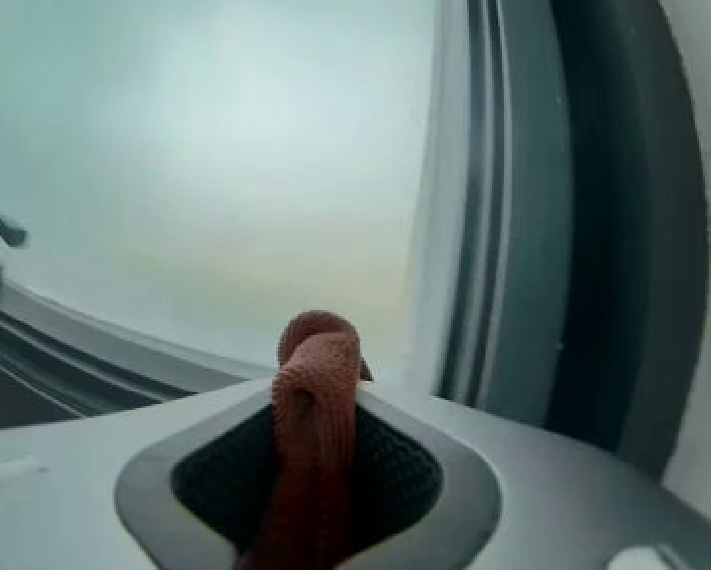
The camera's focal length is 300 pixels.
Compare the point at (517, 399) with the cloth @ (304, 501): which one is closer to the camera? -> the cloth @ (304, 501)
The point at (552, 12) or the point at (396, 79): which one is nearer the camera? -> the point at (552, 12)
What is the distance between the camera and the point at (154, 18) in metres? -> 0.157 meters
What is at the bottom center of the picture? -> It is a bunched reddish-brown cloth.
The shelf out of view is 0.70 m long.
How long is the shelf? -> 0.70 m
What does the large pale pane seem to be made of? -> It seems to be made of frosted or misted glass.
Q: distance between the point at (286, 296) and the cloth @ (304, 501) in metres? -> 0.123 meters
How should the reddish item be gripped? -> Gently, by a bunched fold.
